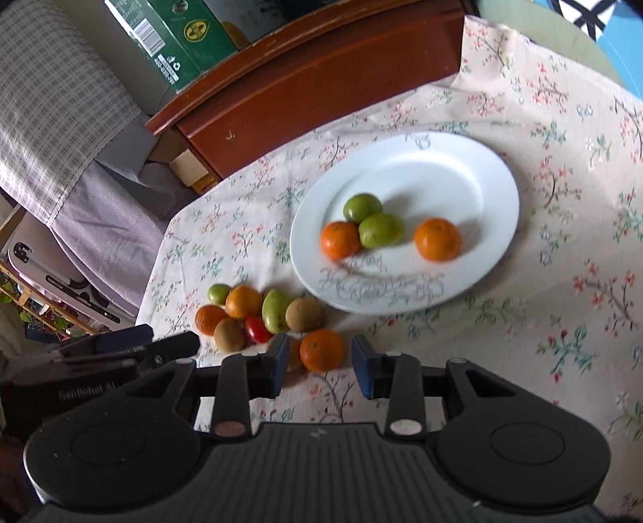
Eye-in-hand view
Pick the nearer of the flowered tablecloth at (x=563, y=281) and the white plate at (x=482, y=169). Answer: the flowered tablecloth
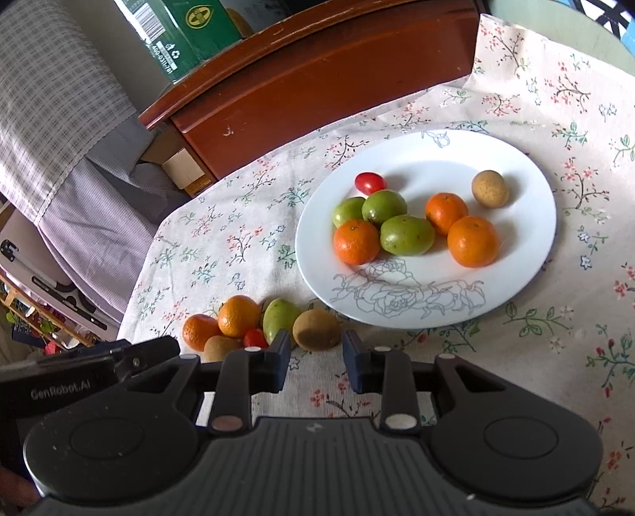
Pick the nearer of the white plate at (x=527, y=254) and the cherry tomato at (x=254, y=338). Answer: the white plate
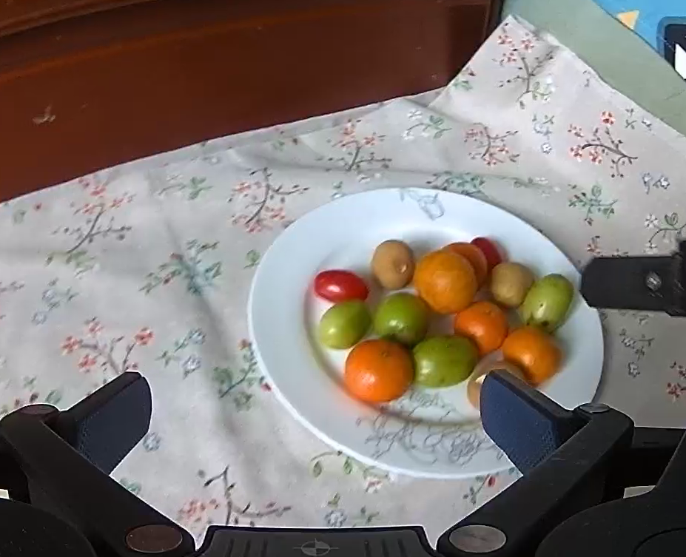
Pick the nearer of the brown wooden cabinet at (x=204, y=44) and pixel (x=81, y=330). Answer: pixel (x=81, y=330)
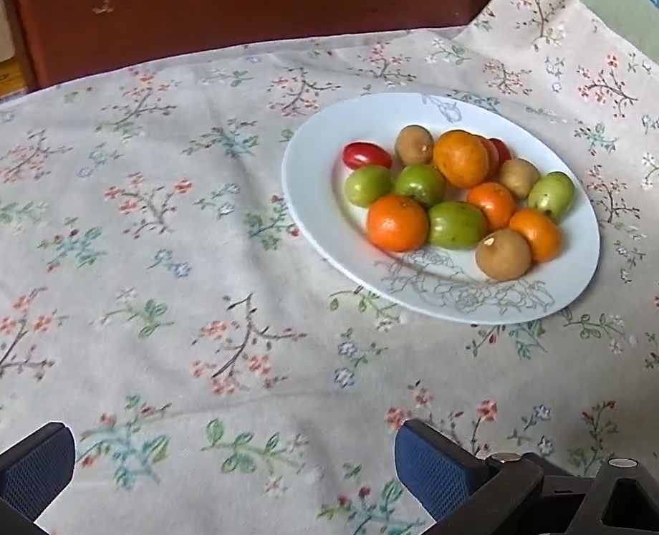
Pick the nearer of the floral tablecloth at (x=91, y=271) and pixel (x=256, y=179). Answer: the floral tablecloth at (x=91, y=271)
